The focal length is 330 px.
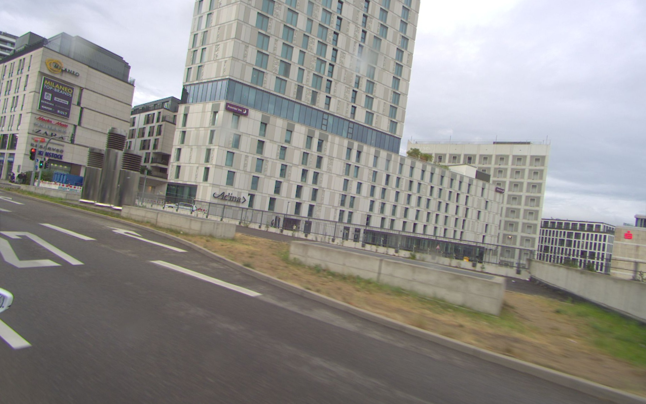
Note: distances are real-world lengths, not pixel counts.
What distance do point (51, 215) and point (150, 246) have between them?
7403mm

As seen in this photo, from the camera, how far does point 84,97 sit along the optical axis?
58.5 m

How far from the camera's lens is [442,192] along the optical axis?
254ft

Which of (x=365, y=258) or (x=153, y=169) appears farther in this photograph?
(x=153, y=169)

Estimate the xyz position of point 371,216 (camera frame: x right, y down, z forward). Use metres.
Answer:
(9.62, 1.10, 67.12)

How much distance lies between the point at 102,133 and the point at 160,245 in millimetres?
65097

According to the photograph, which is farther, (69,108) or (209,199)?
(69,108)

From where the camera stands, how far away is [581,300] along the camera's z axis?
10.5 meters

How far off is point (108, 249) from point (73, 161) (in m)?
63.9

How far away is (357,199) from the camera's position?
213 feet

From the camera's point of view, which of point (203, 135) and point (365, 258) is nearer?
point (365, 258)

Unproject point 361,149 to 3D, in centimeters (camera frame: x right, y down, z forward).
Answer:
(729, -1148, 6506)

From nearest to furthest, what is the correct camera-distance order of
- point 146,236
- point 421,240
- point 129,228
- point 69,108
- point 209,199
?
point 146,236
point 129,228
point 209,199
point 69,108
point 421,240

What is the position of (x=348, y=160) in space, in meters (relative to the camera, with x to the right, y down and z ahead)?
(4.52, -9.41, 63.66)

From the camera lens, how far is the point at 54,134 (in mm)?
55554

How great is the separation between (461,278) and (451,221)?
252 ft

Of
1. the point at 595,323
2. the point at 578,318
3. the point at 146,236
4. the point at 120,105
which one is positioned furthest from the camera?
the point at 120,105

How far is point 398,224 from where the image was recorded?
7088 centimetres

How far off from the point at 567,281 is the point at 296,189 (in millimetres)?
48772

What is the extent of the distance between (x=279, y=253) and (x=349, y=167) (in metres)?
53.9

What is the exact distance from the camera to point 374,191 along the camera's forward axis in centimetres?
6727

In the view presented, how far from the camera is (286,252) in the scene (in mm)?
11389

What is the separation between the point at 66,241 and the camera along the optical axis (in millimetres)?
8063
